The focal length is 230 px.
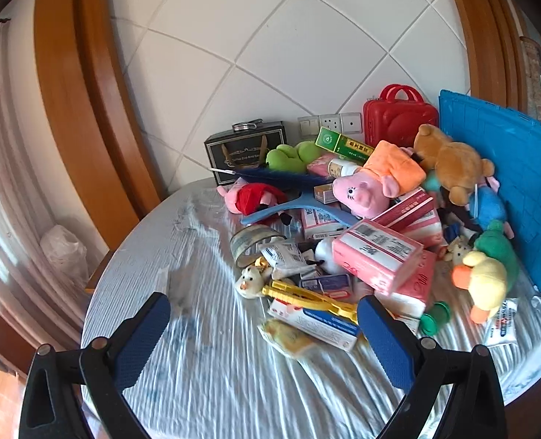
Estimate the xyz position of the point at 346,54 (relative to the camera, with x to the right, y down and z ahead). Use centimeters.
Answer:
(28.5, -61.0, 63.6)

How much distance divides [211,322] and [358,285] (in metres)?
0.254

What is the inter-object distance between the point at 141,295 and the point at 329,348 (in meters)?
0.401

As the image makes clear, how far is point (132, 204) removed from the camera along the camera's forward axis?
83.5cm

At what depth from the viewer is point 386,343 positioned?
7.4cm

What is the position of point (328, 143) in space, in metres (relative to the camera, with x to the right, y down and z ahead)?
(0.148, -0.193, 0.537)

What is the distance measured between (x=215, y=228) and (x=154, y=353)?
0.358 metres

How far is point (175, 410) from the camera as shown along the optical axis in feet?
0.713

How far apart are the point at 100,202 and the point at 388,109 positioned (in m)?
1.200

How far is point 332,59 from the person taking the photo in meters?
0.652

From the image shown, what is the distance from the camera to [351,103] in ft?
2.448

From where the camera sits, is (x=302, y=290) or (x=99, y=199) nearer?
(x=302, y=290)

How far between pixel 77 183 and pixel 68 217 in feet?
1.508

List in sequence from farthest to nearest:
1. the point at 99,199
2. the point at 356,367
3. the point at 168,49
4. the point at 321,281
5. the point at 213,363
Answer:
1. the point at 99,199
2. the point at 168,49
3. the point at 321,281
4. the point at 213,363
5. the point at 356,367

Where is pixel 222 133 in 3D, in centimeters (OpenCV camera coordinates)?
(-17.0, -31.1, 76.4)

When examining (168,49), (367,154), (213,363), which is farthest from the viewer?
(168,49)

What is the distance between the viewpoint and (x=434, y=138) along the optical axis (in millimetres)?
360

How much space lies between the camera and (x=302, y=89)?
28.58 inches

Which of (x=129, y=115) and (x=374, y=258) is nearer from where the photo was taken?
(x=374, y=258)

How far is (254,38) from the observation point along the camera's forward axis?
61.4 cm

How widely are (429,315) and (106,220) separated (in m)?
1.168

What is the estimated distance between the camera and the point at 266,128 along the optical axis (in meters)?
0.708

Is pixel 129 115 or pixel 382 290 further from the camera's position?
pixel 129 115
